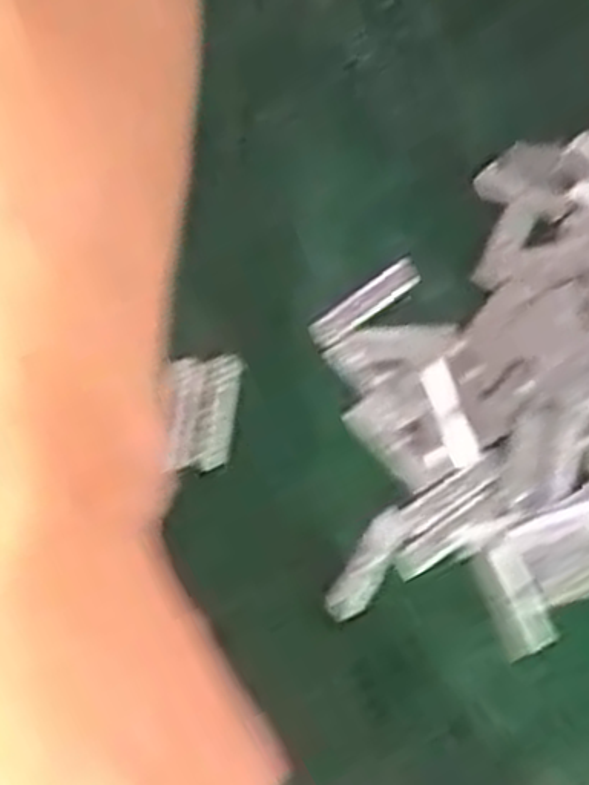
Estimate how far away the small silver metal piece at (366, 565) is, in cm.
32.2
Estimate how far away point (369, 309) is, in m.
0.327
